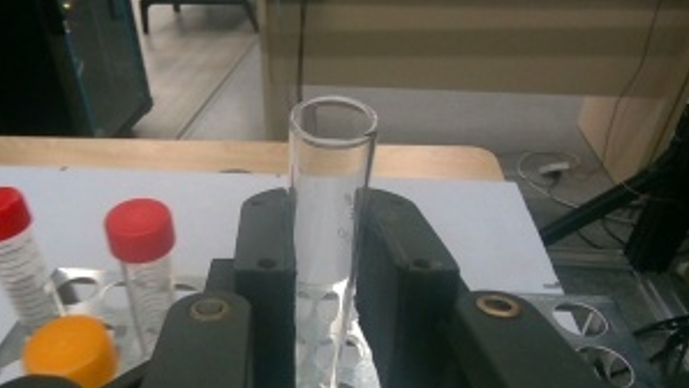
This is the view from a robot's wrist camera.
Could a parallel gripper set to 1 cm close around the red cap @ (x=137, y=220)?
No
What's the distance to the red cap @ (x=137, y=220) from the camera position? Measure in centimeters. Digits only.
16
